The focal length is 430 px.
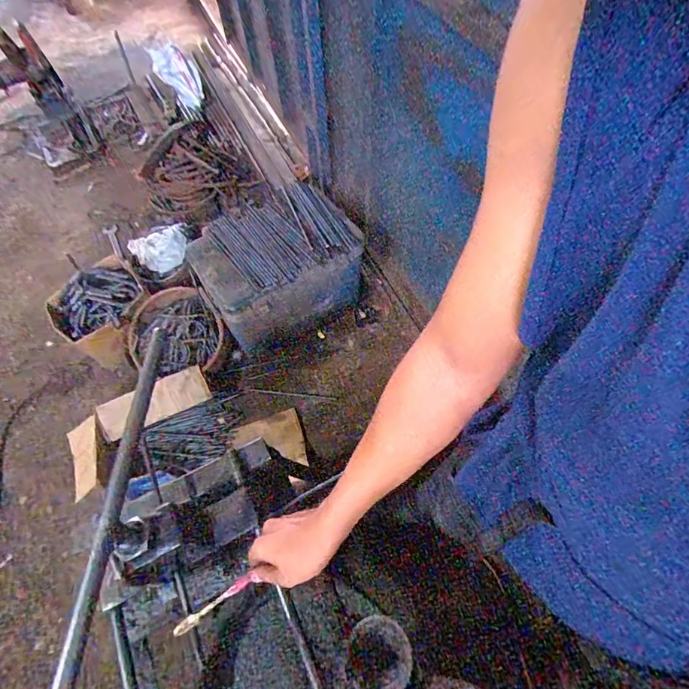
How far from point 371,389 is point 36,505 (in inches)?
45.83

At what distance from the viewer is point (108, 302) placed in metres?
1.451

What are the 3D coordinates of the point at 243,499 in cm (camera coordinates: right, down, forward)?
(-14.4, 22.0, 60.4)

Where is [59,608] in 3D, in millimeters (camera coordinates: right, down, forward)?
(-816, 755, 1218)

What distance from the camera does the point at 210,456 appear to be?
1.362 meters

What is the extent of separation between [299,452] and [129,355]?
694 mm

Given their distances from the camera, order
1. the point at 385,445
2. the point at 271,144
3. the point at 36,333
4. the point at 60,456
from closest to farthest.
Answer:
the point at 385,445 < the point at 60,456 < the point at 36,333 < the point at 271,144

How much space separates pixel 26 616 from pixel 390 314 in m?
1.426

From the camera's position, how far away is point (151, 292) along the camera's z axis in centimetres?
148.4

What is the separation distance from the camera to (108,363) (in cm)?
149.0

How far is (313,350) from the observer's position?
1511 millimetres

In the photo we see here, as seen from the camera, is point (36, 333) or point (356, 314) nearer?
point (356, 314)

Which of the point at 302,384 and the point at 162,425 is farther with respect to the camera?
the point at 302,384

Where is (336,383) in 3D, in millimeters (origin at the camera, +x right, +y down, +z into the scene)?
(-28, 141, 1522)

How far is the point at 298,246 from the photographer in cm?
133.3

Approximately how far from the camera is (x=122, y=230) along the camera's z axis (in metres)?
2.010

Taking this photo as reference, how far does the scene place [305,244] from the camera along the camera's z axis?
4.385ft

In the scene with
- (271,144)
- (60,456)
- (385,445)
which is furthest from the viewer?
(271,144)

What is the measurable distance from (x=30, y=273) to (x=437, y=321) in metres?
2.081

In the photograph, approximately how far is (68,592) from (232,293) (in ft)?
3.265

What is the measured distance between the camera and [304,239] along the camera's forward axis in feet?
4.411

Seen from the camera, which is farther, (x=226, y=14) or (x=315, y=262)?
(x=226, y=14)

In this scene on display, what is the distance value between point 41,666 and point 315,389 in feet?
3.458
